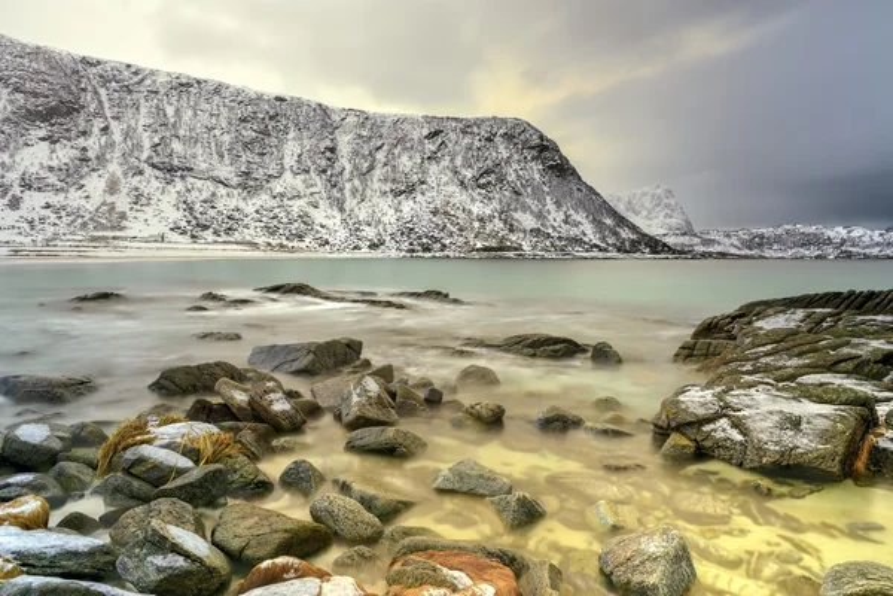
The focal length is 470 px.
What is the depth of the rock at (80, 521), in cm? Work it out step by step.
Edge pixels: (60, 519), (100, 527)
Physical size ~ 33.5 cm
Size in pixels = sqrt((100 - 60)**2 + (527 - 519)**2) = 41 px
Distance = focal length * physical size / size in pixels = 470 * 33.5 / 41 = 384.0 cm
